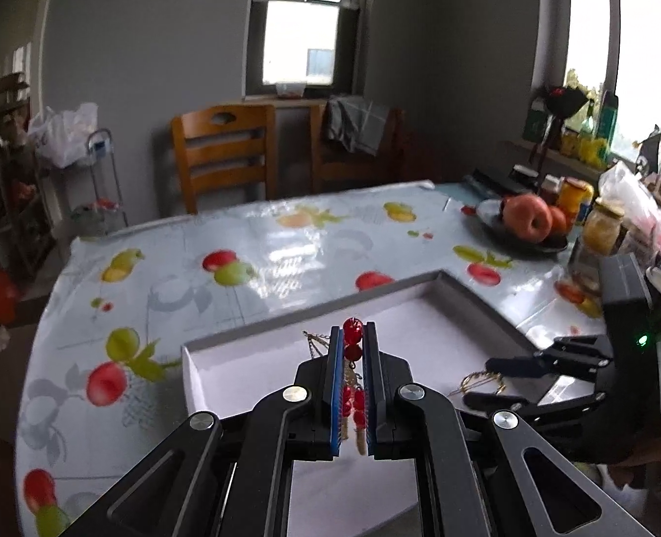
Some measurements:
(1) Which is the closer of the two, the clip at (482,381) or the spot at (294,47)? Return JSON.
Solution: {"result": "clip at (482,381)"}
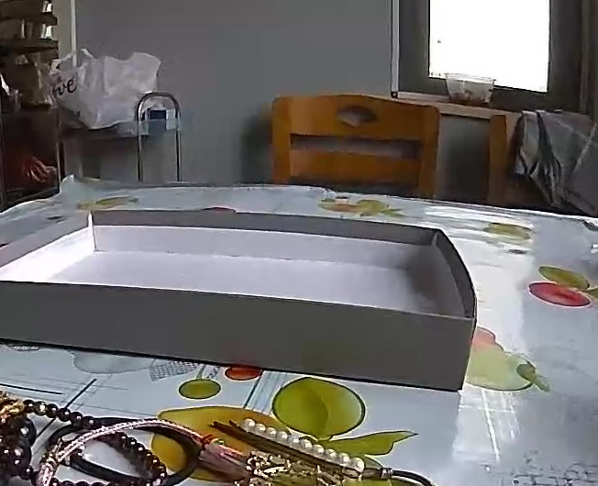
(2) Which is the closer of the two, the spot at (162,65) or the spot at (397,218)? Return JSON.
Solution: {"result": "spot at (397,218)"}
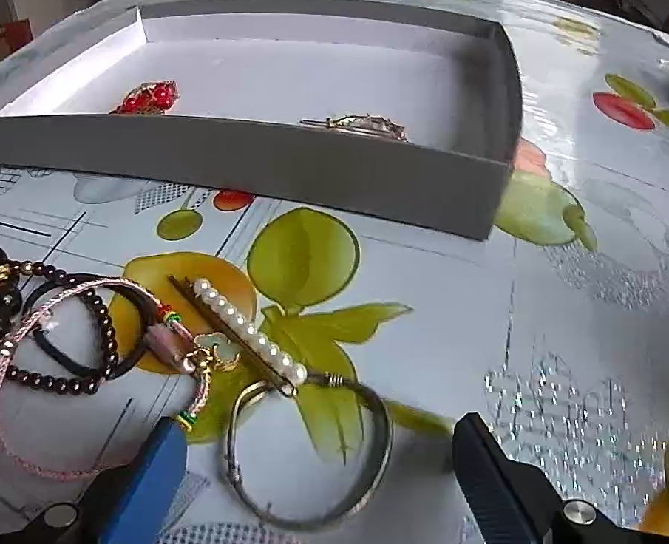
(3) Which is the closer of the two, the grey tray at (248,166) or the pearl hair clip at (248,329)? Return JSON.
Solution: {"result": "pearl hair clip"}
